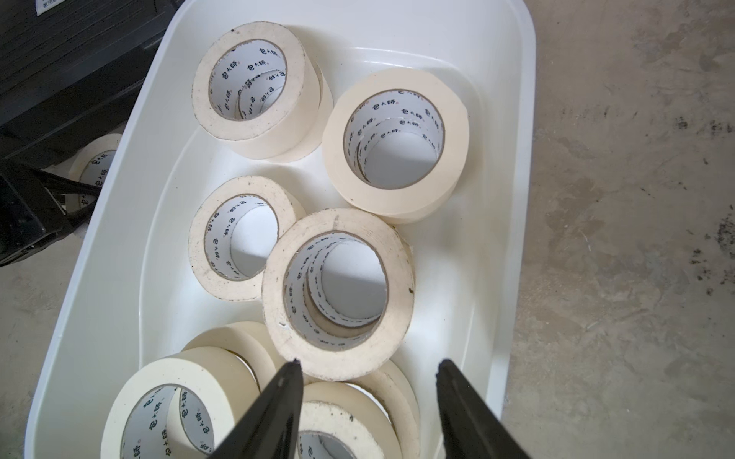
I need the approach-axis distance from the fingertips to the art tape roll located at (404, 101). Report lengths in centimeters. approx. 18.2 centimeters
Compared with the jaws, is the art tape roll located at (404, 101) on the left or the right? right
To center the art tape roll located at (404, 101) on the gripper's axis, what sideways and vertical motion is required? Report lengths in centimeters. 3.1 centimeters to the right, 8.1 centimeters up
